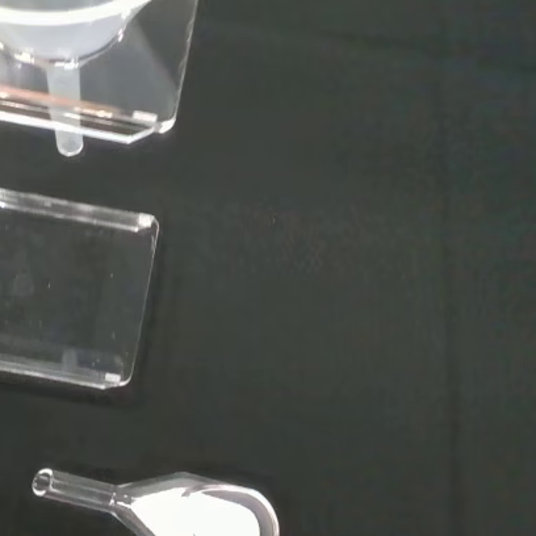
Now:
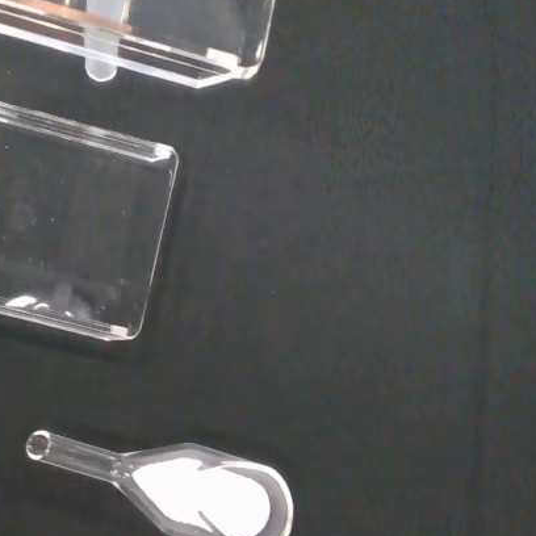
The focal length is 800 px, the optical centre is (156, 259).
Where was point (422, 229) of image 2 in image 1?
[383, 273]
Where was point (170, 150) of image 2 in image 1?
[151, 218]
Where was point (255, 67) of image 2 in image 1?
[170, 121]
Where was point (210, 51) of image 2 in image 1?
[136, 113]
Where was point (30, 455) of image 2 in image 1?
[36, 492]
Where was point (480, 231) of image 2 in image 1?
[436, 272]
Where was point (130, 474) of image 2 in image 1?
[127, 505]
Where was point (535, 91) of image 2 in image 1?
[477, 146]
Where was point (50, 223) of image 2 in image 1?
[47, 289]
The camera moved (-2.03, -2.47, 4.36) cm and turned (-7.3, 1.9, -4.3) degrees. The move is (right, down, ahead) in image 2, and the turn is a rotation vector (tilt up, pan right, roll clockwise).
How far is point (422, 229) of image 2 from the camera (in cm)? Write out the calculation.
Match in image 1: (383, 273)
Lens distortion: small
Without the rotation = (383, 273) rotated by (7.3, -1.9, 4.3) degrees = (358, 187)
Parallax in x = 358 - 422 = -64 px
Pixels from centre = 358 - 156 = 202 px
Depth = (focal length × move right - pixels from centre × move ahead) / parallax = (800 × (-2.03) - 202 × 4.36) / (-64) = (-1624 - 880.72) / (-64) = -2504.72 / (-64) = 39.1 cm
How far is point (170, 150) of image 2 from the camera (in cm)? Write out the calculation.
Match in image 1: (151, 218)
Lens distortion: small
Without the rotation = (151, 218) rotated by (7.3, -1.9, 4.3) degrees = (131, 113)
Parallax in x = 131 - 170 = -39 px
Pixels from centre = 131 - 156 = -25 px
Depth = (focal length × move right - pixels from centre × move ahead) / parallax = (800 × (-2.03) - (-25) × 4.36) / (-39) = (-1624 - (-109)) / (-39) = -1515 / (-39) = 38.8 cm
